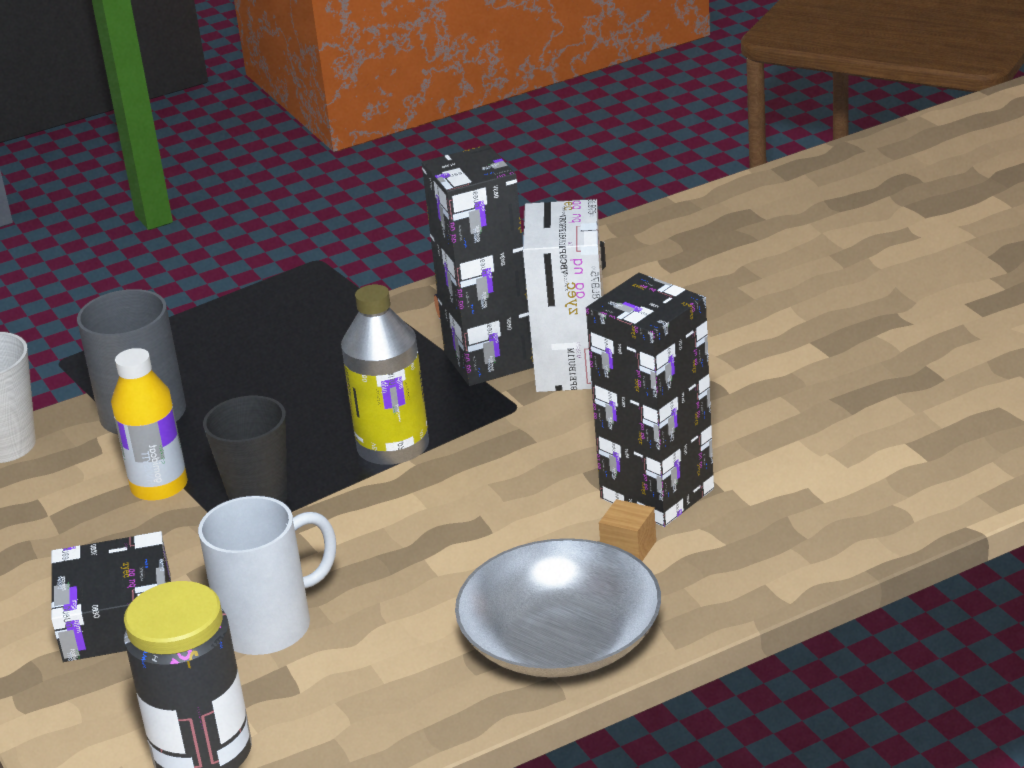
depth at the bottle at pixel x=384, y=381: 1.94 metres.
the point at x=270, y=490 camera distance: 1.93 metres.
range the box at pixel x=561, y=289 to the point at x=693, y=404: 0.22 metres.
